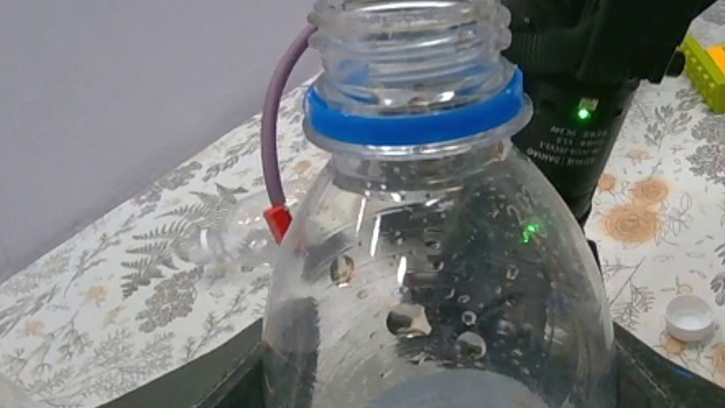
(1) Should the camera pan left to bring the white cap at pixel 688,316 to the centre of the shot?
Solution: No.
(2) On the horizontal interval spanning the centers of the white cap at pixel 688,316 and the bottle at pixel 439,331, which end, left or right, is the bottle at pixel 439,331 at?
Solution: Left.
